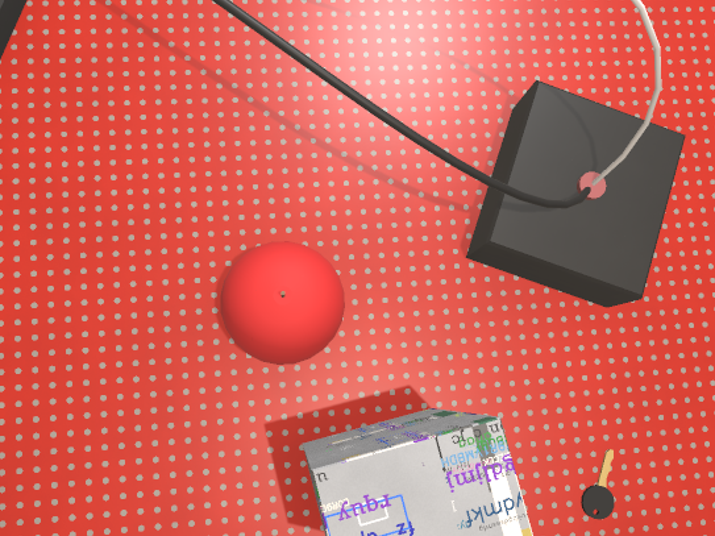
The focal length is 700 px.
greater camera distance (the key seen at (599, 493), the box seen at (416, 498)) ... the key
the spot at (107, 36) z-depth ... 19.7in
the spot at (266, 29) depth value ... 13.7in
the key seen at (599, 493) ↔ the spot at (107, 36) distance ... 18.4in
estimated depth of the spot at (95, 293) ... 18.5in
